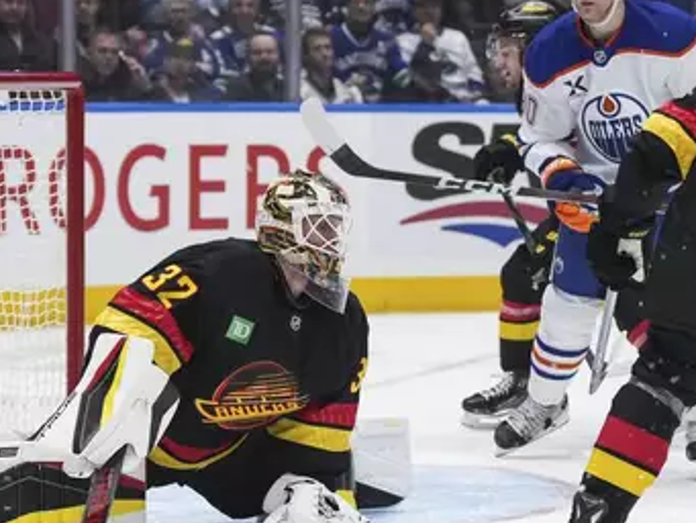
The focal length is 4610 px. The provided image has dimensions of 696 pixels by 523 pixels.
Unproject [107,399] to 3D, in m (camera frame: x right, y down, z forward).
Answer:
(-0.38, 0.22, 7.27)

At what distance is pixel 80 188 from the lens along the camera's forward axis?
907cm

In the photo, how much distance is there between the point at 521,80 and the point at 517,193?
3.59 feet

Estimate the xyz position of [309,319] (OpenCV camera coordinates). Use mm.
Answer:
(-66, 99, 7846)

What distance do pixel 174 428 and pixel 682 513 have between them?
1.31 metres

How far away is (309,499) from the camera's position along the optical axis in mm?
7823

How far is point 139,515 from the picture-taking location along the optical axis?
783 centimetres

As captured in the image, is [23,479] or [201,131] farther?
[201,131]

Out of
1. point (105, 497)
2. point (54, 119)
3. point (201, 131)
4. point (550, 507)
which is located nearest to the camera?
point (105, 497)

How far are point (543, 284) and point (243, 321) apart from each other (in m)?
3.64

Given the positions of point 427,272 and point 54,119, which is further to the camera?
point 427,272

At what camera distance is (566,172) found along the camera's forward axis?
990 centimetres

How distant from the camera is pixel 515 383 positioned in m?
11.3

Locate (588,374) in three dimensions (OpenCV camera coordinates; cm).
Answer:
(68, 32, 1311)

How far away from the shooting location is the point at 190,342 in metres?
7.65

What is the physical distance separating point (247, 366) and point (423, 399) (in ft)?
14.0

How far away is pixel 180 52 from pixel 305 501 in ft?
25.2

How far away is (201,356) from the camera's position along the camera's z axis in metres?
7.73

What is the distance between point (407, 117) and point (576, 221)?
5986 millimetres

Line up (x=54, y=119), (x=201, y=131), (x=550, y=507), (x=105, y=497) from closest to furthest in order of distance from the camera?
(x=105, y=497)
(x=550, y=507)
(x=54, y=119)
(x=201, y=131)

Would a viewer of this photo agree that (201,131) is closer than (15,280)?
No

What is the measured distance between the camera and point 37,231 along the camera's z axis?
1002 centimetres

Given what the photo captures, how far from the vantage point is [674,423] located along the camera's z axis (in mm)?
6722
